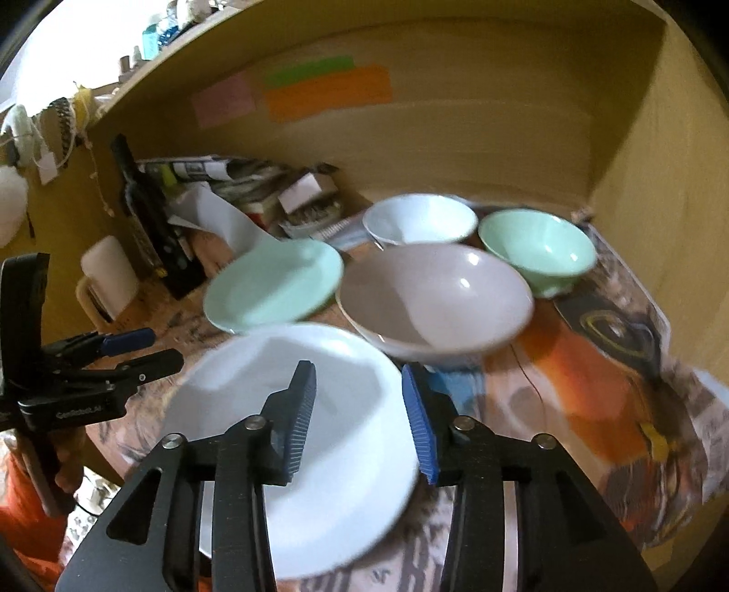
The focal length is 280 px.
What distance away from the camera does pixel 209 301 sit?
33.0 centimetres

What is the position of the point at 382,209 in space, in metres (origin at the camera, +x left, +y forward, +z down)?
(-0.037, 0.388, -0.132)

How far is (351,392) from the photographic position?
200 mm

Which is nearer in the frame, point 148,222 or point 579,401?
point 579,401

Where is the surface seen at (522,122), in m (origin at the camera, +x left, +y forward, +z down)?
(-0.242, 0.296, -0.261)

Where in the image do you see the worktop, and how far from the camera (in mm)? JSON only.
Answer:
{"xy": [570, 387], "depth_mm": 163}

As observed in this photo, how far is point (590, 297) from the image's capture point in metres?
0.24

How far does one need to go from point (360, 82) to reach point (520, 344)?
406mm

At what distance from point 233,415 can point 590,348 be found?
32.0 centimetres

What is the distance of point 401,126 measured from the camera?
36.3 centimetres

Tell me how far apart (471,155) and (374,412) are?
38.3cm

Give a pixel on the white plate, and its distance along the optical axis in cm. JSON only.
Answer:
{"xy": [349, 448], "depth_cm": 17.2}

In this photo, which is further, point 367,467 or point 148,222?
point 148,222

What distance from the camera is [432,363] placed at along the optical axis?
182 millimetres

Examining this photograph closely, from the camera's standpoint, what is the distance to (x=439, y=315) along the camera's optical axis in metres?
0.27

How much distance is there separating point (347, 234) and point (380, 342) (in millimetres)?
263

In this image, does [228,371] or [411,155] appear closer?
[228,371]

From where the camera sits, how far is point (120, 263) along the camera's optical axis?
12.83 inches

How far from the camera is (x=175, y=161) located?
13.54 inches
